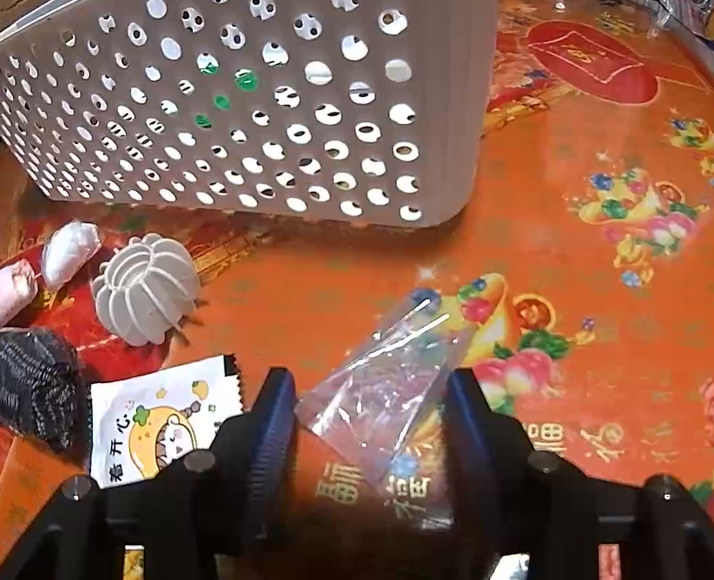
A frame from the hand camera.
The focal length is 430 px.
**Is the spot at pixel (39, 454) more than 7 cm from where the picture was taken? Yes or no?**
yes

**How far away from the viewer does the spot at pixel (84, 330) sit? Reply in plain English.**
17.1 cm.

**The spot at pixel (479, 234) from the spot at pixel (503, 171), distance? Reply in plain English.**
4.6 cm

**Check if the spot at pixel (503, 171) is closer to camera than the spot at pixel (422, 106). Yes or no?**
no

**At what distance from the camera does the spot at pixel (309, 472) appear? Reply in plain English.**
Around 12.7 cm.

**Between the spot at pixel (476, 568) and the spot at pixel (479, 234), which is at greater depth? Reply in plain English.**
The spot at pixel (479, 234), it's more distant.

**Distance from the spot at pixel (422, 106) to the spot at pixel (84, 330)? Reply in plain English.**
~17.4 cm

